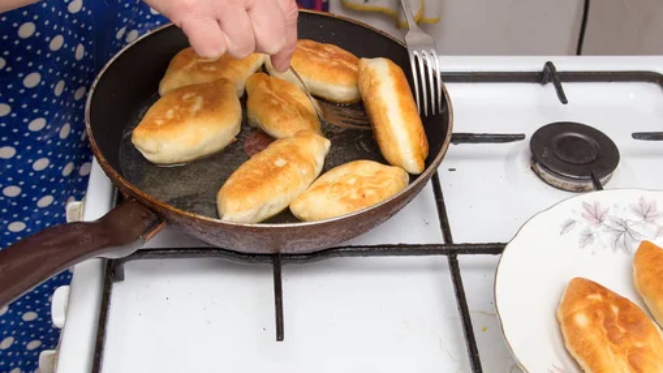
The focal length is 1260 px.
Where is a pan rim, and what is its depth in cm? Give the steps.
Location: (257, 226)
Endpoints: (93, 153), (447, 150)
Apparent size = sqrt((447 - 93)^2 + (153 - 150)^2) = 354 px
True size ≈ 25.4 cm
Distance from the camera = focal length * true size / apparent size = 1260 * 25.4 / 354 = 90.4 cm
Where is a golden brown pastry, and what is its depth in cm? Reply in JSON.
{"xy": [612, 343], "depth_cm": 84.1}
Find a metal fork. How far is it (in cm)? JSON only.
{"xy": [418, 50], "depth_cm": 106.3}
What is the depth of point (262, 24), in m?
0.925
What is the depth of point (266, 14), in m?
0.923
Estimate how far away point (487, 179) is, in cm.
107.0
